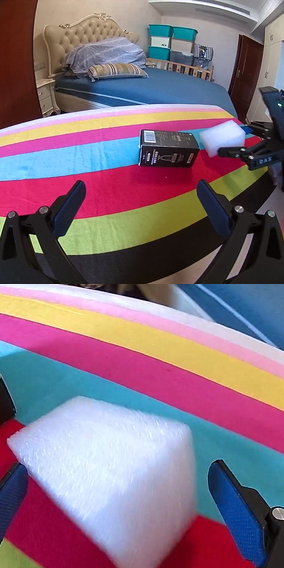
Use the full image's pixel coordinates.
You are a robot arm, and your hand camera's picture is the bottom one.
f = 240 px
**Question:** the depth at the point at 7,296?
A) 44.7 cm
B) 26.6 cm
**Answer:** B

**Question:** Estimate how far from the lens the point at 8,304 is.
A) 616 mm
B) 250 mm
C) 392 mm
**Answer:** B

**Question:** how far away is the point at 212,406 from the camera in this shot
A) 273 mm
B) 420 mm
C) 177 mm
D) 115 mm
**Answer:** C

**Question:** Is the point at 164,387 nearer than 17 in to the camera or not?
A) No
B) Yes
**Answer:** B

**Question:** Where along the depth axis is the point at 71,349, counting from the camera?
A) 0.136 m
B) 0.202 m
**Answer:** B

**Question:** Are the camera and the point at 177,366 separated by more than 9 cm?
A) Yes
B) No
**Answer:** A

